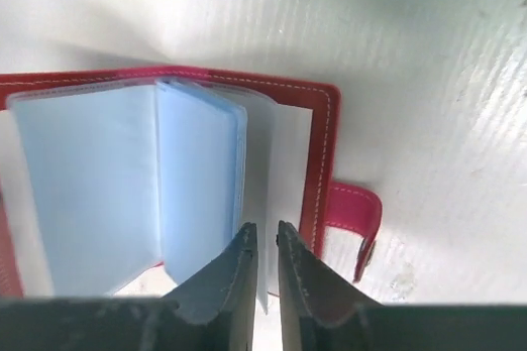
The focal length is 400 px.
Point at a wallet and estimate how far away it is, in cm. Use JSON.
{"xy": [124, 172], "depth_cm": 15.6}
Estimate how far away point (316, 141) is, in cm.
15.4
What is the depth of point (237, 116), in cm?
13.2
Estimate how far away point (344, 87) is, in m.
0.156
